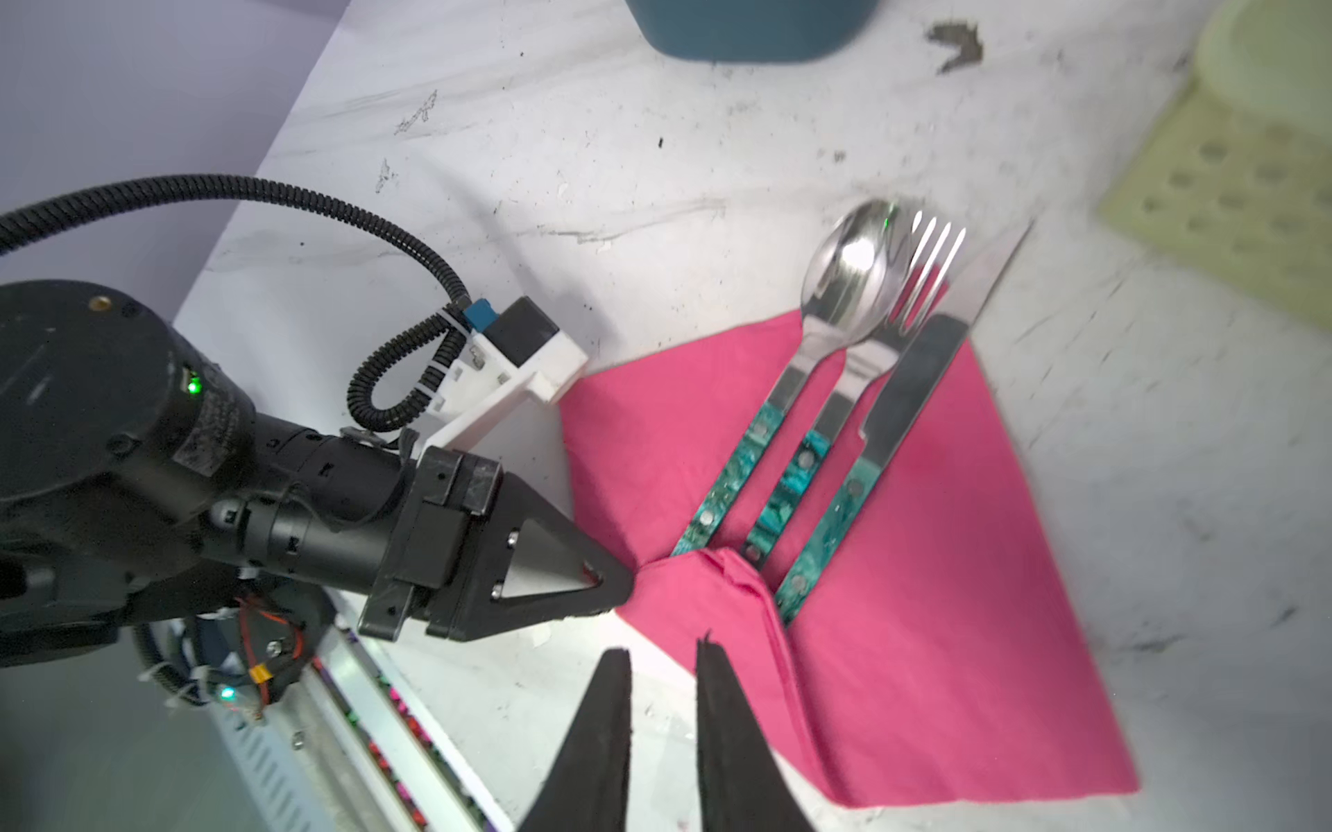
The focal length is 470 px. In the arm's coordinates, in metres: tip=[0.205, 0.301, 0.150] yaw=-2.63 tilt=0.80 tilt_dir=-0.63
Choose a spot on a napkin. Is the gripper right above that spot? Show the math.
Napkin: pixel (937, 576)
Spot straight below the gripper: (760, 592)
Gap right in the picture: about 0.069 m
Gap up in the picture: about 0.006 m
Picture right, in the arm's axes = (cos(yaw), sin(yaw)) = (cos(-2.63), sin(-2.63)) = (-0.872, -0.490)
Picture up, in the arm's axes = (-sin(yaw), cos(yaw)) = (0.490, -0.872)
Move = gap right * picture right + gap up * picture up = 0.069 * (-0.872, -0.490) + 0.006 * (0.490, -0.872) = (-0.057, -0.039) m
Goal = tip + move = (0.205, 0.301) + (-0.057, -0.039) = (0.148, 0.262) m
Length of the move = sqrt((-0.057)^2 + (-0.039)^2) = 0.069 m
Lined up (within 0.02 m)? 0.069 >= 0.02, so no
